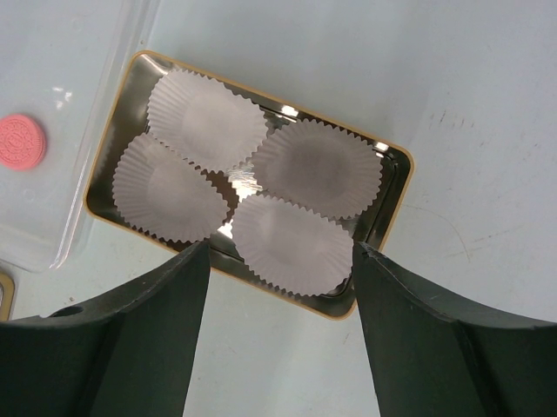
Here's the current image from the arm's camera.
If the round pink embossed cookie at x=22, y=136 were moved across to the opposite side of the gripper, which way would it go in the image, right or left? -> right
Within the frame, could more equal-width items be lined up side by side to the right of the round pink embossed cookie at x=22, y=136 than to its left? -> yes
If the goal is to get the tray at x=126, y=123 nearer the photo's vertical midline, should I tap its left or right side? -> left
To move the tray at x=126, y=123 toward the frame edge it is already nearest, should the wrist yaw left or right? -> right
